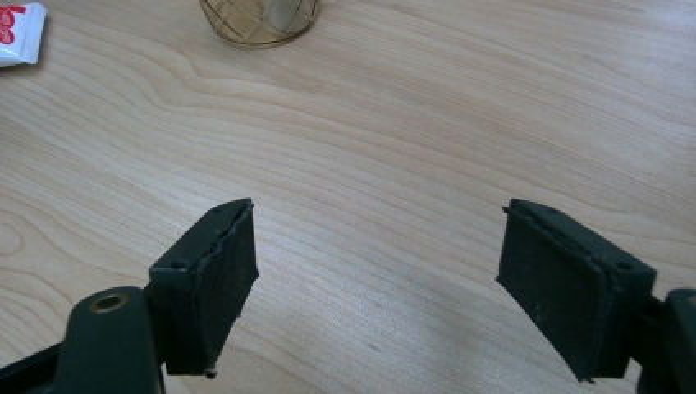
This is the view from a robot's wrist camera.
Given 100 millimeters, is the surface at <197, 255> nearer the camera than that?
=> yes
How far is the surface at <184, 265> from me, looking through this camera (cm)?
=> 6 centimeters
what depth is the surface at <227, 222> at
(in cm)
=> 8 centimeters
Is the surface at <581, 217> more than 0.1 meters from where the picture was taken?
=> yes
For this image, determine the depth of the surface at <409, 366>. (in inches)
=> 5 inches
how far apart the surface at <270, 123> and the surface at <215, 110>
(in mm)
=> 31 millimeters
